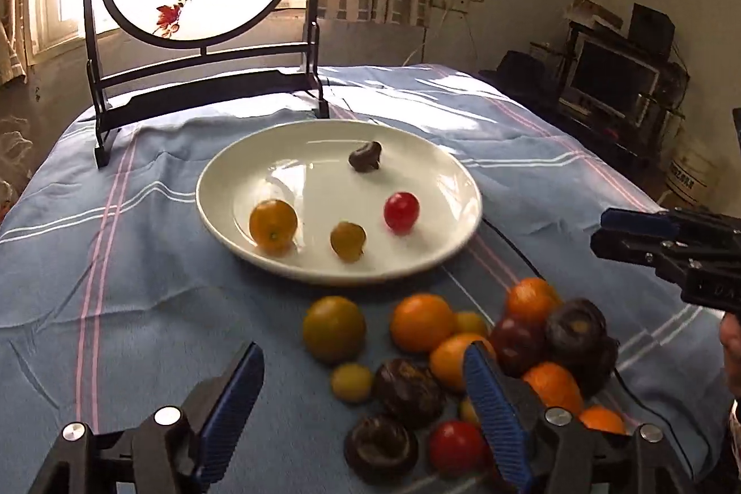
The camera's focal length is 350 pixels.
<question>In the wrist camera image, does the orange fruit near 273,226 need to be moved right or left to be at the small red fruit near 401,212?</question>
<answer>right</answer>
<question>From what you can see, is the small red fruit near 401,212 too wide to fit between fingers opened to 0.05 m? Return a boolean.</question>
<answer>False</answer>
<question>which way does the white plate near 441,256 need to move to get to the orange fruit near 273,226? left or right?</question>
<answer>left</answer>
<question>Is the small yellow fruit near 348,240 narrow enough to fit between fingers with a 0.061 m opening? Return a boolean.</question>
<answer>True</answer>
